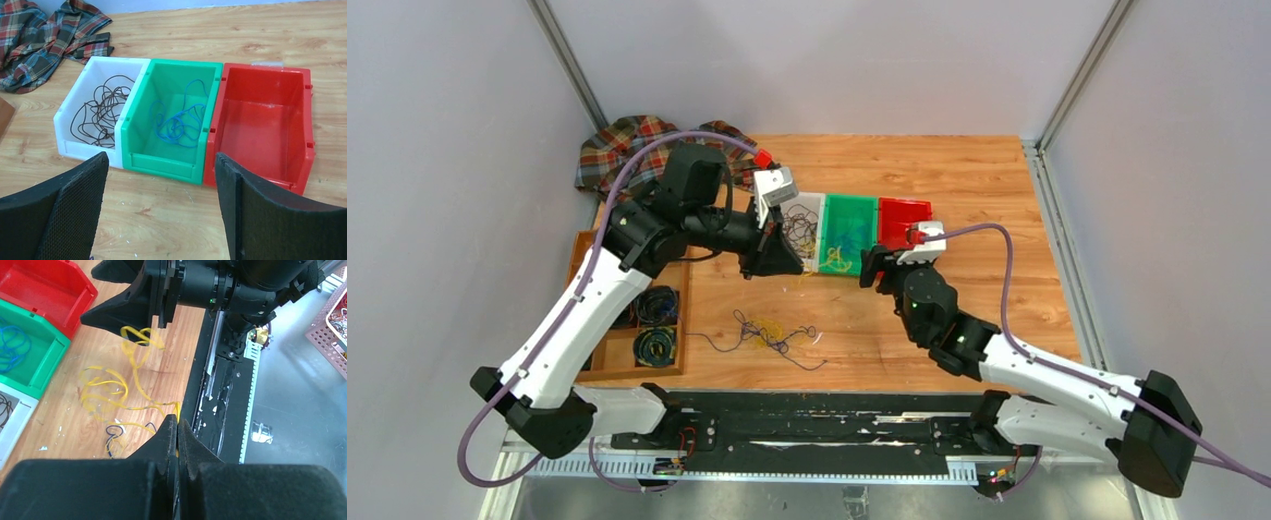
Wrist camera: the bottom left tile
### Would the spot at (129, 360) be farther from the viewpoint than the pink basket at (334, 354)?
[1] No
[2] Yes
1

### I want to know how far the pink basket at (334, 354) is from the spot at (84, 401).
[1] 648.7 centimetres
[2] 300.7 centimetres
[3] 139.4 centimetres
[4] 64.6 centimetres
4

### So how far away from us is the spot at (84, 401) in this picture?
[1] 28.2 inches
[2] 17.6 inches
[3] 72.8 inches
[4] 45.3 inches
2

